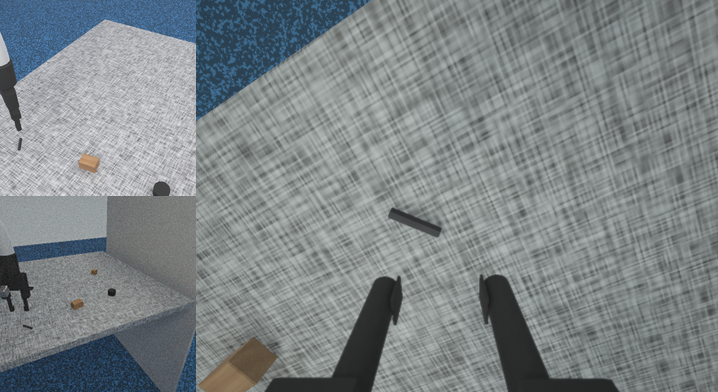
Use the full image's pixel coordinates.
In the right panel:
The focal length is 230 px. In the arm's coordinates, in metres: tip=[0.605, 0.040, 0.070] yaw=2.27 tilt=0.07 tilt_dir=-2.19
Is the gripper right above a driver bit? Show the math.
Driver bit: pixel (414, 222)
Where the gripper would land: (442, 236)
Error right in the picture ≈ -0.019 m
Error up in the picture ≈ 0.013 m
Picture right, in the arm's axes = (cos(yaw), sin(yaw)) = (cos(2.27), sin(2.27)) = (-0.644, 0.765)
Picture up, in the arm's axes = (-sin(yaw), cos(yaw)) = (-0.765, -0.644)
Move = error right × picture right + error up × picture up = -0.019 × (-0.644, 0.765) + 0.013 × (-0.765, -0.644) = (0.002, -0.023) m
Target = tip + move = (0.605, 0.040) + (0.002, -0.023) = (0.607, 0.017) m
Length of the move = √(0.002² + (-0.023)²) = 0.023 m
Lined up (within 0.02 m)? 0.023 ≥ 0.02, so no
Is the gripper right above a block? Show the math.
Block: pixel (239, 371)
Where the gripper would land: (442, 236)
Error right in the picture ≈ -0.163 m
Error up in the picture ≈ -0.102 m
Picture right, in the arm's axes = (cos(yaw), sin(yaw)) = (cos(2.27), sin(2.27)) = (-0.644, 0.765)
Picture up, in the arm's axes = (-sin(yaw), cos(yaw)) = (-0.765, -0.644)
Move = error right × picture right + error up × picture up = -0.163 × (-0.644, 0.765) + (-0.102) × (-0.765, -0.644) = (0.183, -0.059) m
Target = tip + move = (0.605, 0.040) + (0.183, -0.059) = (0.788, -0.019) m
Length of the move = √(0.183² + (-0.059)²) = 0.192 m
Lined up (within 0.02 m)? 0.192 ≥ 0.02, so no
